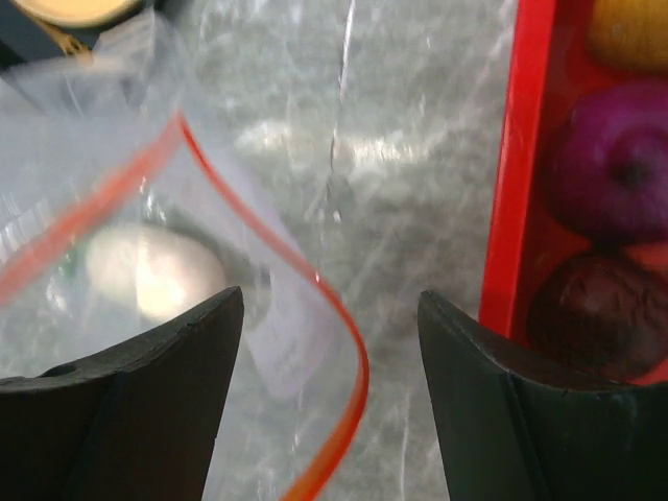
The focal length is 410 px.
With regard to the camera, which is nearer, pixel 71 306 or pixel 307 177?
pixel 307 177

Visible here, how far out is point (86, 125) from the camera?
33.1 centimetres

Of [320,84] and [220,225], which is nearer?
[320,84]

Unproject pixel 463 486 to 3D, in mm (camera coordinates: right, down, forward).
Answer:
(27, 54, 91)

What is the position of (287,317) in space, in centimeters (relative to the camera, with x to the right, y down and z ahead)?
(-3.9, 5.0, 29.7)

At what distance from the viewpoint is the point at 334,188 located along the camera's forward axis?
0.903 ft

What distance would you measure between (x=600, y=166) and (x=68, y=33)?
38.5cm

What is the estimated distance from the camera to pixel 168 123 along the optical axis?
308 millimetres

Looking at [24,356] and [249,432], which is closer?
[249,432]

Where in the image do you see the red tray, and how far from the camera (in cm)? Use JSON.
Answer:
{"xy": [520, 158], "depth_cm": 16.8}

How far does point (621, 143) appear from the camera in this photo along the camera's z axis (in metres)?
0.17

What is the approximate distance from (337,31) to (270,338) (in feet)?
0.71

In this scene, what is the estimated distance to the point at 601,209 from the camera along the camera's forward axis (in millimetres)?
183

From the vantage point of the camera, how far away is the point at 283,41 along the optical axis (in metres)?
0.27

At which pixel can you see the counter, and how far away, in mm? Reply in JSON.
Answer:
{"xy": [418, 125], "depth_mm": 254}

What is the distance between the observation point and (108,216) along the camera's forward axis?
33.6 centimetres

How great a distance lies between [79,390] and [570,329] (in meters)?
0.19

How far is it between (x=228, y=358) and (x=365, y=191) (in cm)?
16.4

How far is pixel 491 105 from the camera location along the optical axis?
0.24m
